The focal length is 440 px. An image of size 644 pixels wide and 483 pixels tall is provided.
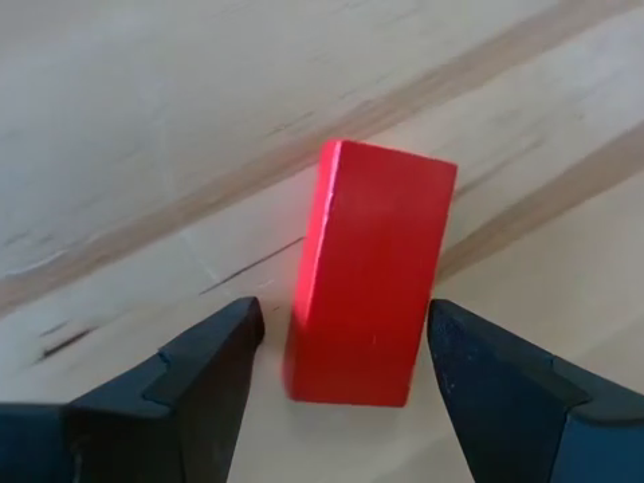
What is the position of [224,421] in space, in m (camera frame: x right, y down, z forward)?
(-0.018, 0.033, 0.077)

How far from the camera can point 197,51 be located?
95 millimetres

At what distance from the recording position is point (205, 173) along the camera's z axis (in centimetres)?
9.9

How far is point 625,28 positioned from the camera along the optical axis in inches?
4.69

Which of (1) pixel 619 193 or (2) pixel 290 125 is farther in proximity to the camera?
(1) pixel 619 193

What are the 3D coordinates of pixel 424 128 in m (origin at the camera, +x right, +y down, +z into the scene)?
(0.026, -0.028, 0.110)

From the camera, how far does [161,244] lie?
0.099 m

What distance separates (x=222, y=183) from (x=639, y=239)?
12.2cm

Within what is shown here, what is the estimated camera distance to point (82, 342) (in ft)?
0.323

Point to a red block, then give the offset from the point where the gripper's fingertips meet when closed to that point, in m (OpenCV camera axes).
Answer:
(373, 255), offset (0.005, -0.017, -0.013)

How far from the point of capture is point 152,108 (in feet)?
0.311

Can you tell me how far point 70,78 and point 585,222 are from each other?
136 millimetres

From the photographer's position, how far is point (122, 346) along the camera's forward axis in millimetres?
101

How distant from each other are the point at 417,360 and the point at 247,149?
72 millimetres

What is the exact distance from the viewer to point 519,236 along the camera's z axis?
121mm

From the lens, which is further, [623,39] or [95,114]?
[623,39]

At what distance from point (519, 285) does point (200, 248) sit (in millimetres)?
87
